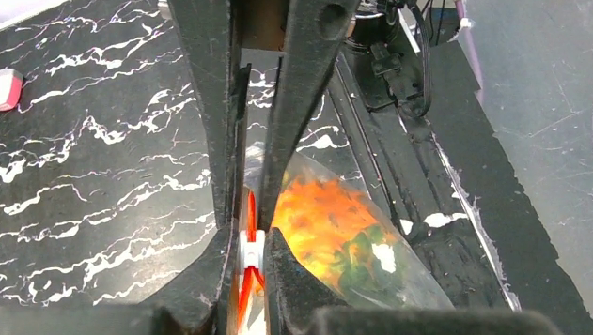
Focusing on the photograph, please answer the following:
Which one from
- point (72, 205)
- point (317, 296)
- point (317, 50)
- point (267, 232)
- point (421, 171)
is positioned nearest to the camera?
point (317, 296)

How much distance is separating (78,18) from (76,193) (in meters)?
0.262

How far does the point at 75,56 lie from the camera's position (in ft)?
1.745

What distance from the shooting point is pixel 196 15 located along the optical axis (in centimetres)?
10.8

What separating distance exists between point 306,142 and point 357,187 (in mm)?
73

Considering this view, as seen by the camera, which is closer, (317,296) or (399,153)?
(317,296)

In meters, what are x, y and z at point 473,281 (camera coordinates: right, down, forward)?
(0.161, 0.105, 0.383)

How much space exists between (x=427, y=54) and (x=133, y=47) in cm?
36.0

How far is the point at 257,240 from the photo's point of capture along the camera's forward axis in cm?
13.8

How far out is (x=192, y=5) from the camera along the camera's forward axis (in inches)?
4.21

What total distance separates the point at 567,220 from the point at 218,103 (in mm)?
384

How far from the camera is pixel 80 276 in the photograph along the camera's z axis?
432 mm

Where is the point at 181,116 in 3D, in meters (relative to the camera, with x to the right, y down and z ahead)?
(-0.137, -0.060, 0.478)

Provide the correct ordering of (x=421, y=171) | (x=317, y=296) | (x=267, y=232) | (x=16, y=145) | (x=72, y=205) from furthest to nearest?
(x=16, y=145) → (x=72, y=205) → (x=421, y=171) → (x=267, y=232) → (x=317, y=296)

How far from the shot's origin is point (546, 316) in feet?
1.192

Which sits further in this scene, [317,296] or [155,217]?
[155,217]

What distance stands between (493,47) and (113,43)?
1.510ft

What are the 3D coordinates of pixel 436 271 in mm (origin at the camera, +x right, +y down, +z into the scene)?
(130, 98, 389)

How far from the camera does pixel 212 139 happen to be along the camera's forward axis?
127 mm

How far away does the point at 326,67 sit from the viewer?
119 millimetres

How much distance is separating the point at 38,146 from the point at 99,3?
0.221 meters

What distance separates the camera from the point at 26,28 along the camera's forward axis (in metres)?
0.562
